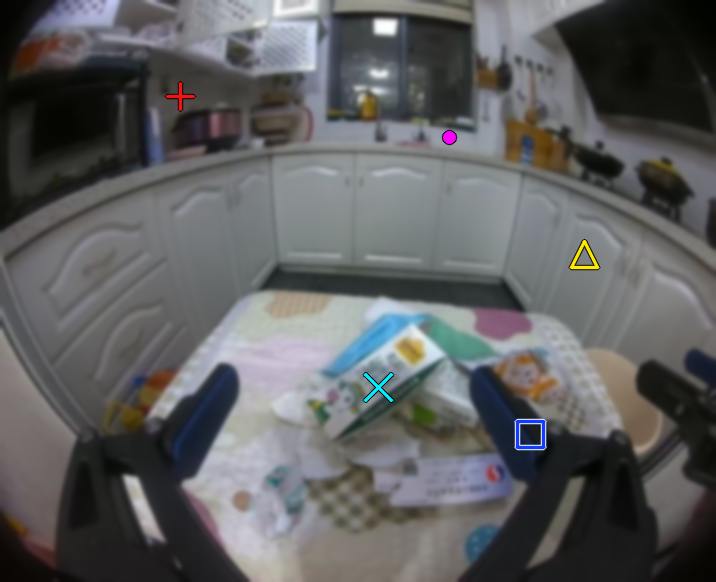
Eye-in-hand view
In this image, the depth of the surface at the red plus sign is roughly 937 millimeters.
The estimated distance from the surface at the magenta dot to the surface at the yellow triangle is 1289 millimeters.
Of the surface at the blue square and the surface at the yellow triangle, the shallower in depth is the surface at the blue square.
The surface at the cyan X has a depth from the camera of 213 millimeters.
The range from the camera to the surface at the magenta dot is 1620 millimeters.
